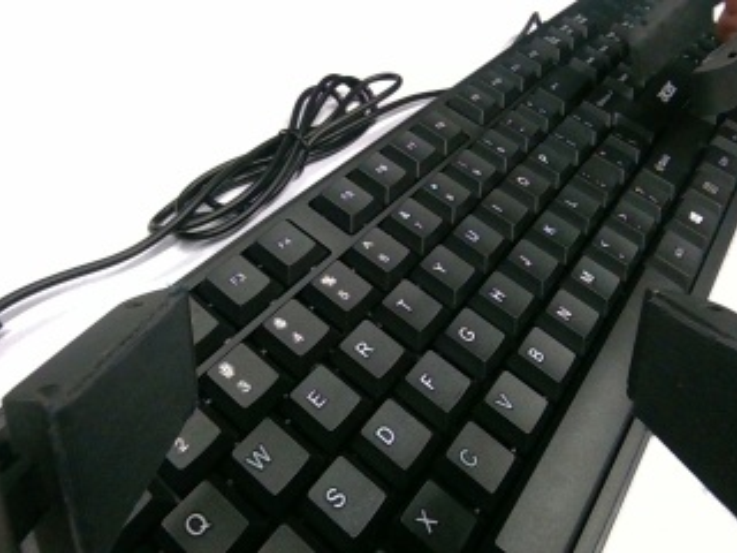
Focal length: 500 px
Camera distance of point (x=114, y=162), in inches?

Somewhere near 8 in.

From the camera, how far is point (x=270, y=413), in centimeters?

Roughly 12 cm from the viewpoint.

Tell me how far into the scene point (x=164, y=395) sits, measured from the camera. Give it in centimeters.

8 cm.

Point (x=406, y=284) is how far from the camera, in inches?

Estimated at 6 in.

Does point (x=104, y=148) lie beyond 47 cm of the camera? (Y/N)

N

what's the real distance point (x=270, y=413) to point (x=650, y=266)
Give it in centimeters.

Estimated: 14 cm.

